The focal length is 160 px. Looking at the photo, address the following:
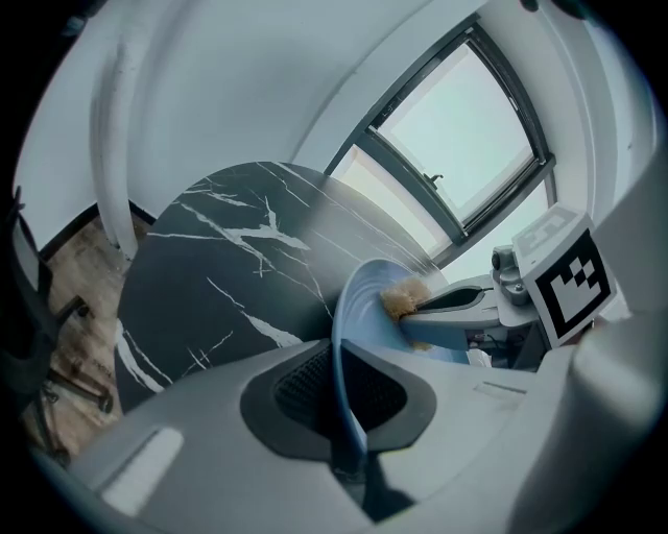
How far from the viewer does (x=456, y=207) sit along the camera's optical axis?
0.78m

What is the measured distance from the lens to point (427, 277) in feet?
1.29

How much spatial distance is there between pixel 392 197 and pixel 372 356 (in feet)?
2.83

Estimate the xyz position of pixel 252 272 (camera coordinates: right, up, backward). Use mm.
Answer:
(-63, -7, -116)

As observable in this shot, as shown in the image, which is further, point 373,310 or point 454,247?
point 454,247

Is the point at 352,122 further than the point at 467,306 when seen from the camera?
Yes

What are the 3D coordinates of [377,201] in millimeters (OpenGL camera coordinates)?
(248, 339, -808)

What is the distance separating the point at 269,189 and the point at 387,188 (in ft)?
2.36

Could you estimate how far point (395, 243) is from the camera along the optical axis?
15.34 inches

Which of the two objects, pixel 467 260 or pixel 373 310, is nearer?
pixel 373 310

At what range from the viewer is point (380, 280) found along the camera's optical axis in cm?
18.2

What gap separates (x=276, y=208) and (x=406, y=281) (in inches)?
7.28

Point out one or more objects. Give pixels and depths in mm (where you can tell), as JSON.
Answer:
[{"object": "window", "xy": [470, 137]}, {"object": "sponge", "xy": [403, 301], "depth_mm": 162}]

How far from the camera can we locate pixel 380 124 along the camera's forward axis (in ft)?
1.76

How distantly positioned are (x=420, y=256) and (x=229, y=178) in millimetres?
547

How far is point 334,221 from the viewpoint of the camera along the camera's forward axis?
0.26 meters

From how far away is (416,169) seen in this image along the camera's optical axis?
2.101ft

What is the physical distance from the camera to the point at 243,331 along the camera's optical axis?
8.7 centimetres
